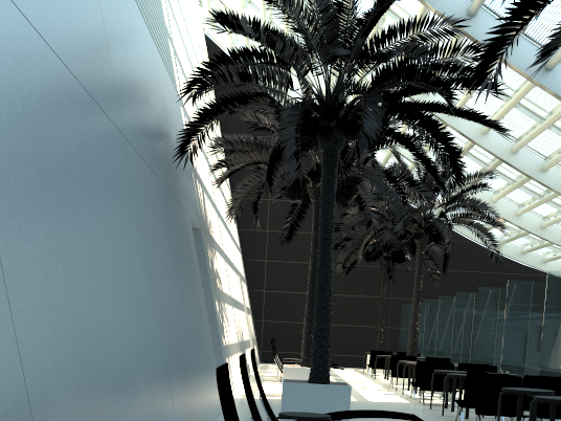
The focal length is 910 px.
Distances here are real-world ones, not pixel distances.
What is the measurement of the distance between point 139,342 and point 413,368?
1605 cm

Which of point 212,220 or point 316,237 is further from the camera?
point 212,220

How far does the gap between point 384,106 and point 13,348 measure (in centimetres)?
901

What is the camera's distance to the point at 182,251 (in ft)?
43.6

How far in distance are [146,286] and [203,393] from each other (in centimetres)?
390

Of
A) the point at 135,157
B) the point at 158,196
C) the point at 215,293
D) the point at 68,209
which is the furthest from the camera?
the point at 215,293

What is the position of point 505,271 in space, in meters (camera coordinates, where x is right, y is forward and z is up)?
(9.26, 38.32, -2.50)

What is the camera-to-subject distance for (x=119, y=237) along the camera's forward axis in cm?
797

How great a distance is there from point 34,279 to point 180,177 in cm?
1047

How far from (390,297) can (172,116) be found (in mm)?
23797

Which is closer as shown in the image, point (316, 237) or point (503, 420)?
point (503, 420)

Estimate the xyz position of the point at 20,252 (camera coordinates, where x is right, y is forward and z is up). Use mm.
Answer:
(-1320, 4724, -213)

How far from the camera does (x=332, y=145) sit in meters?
13.9

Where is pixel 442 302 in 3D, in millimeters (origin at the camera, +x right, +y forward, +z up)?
(4776, 27190, -2654)

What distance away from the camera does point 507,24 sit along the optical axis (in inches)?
363

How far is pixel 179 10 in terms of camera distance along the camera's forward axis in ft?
78.7

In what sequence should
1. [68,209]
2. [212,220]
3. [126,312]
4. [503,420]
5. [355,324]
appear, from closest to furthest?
[68,209] < [126,312] < [503,420] < [212,220] < [355,324]

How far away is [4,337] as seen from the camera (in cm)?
413

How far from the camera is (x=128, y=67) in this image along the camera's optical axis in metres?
11.0

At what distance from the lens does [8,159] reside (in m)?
4.92

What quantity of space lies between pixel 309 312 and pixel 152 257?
9.89 metres

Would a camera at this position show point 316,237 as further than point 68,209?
Yes

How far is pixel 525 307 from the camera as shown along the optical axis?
18688 mm
